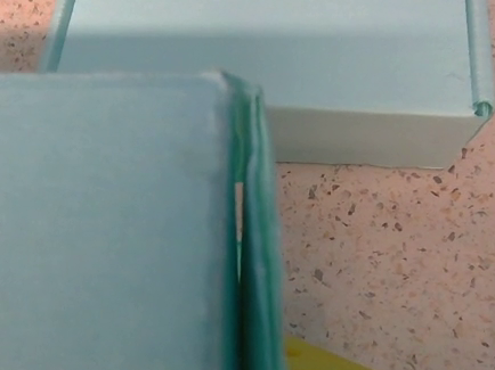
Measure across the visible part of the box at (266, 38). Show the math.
Real span ≈ 15.1 cm
Opposite edges: (49, 38), (488, 38)
Span in pixels = 488 - 49 = 439 px
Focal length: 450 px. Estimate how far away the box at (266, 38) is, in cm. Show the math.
Depth = focal length · real span / span in pixels = 450 · 15.1 / 439 = 15.5 cm
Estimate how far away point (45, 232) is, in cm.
6.5
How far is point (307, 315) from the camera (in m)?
0.16
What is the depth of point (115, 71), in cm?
15.5
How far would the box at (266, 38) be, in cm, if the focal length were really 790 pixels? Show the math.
Depth = focal length · real span / span in pixels = 790 · 15.1 / 439 = 27.2 cm
